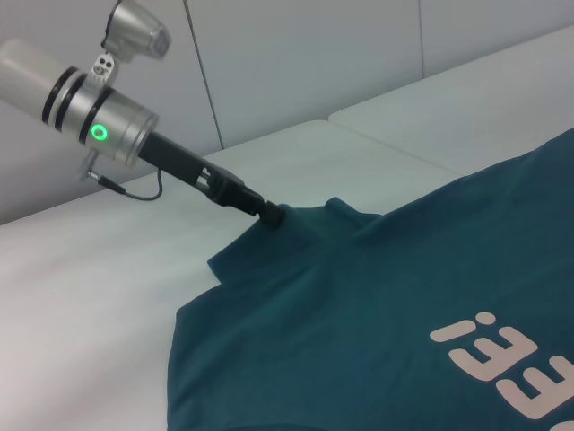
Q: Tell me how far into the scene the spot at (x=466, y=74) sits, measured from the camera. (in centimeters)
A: 93.4cm
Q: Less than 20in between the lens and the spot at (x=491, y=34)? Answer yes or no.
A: no
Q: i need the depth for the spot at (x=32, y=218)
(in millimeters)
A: 743mm
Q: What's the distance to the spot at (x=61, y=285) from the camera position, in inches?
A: 22.4in
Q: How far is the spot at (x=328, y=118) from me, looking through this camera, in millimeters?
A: 875mm
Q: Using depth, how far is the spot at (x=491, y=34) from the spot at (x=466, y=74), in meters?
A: 0.122m
